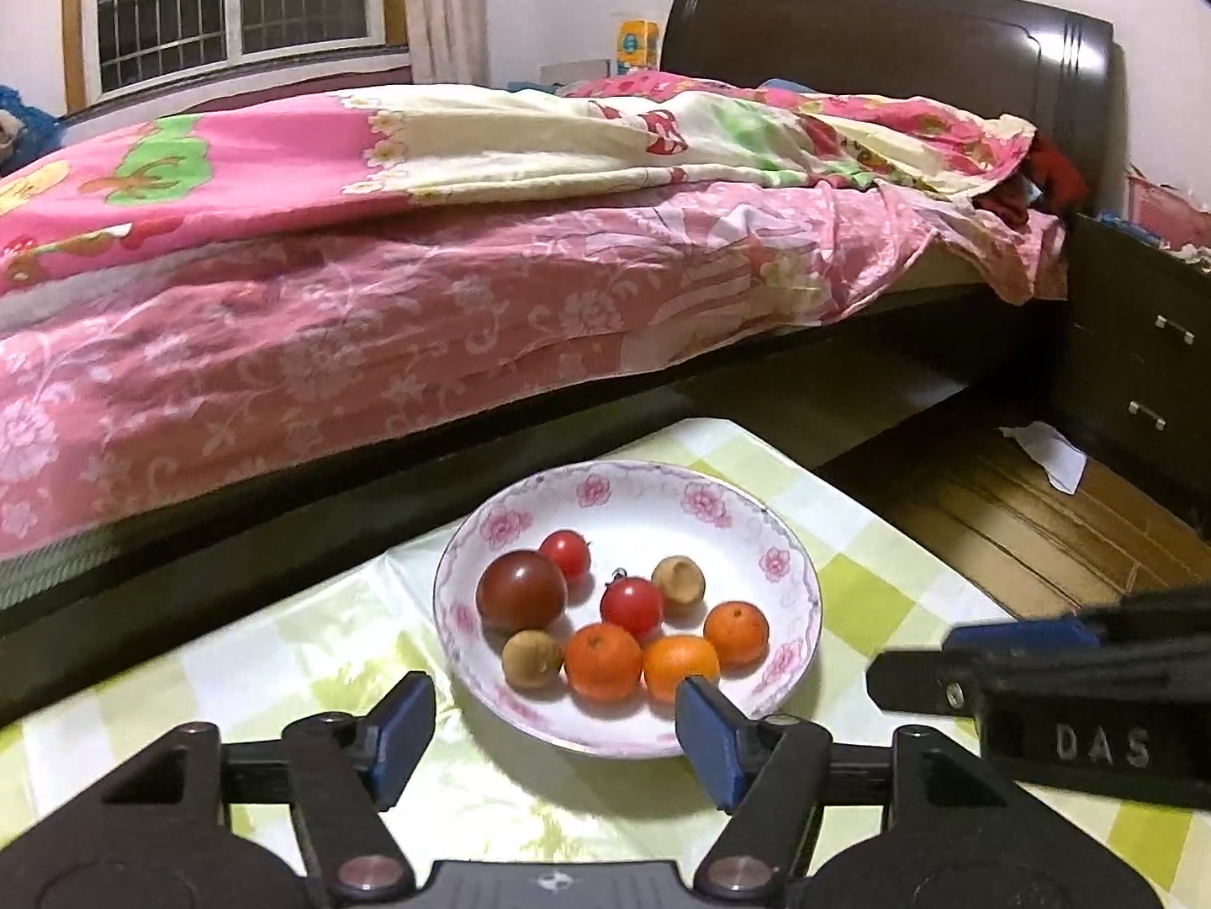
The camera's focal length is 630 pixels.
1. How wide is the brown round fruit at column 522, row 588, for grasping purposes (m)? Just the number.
0.041
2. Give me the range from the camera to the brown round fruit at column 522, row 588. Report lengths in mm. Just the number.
281
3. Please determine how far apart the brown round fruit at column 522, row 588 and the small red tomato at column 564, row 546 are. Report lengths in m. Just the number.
0.043
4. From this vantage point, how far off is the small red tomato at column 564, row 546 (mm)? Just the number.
314
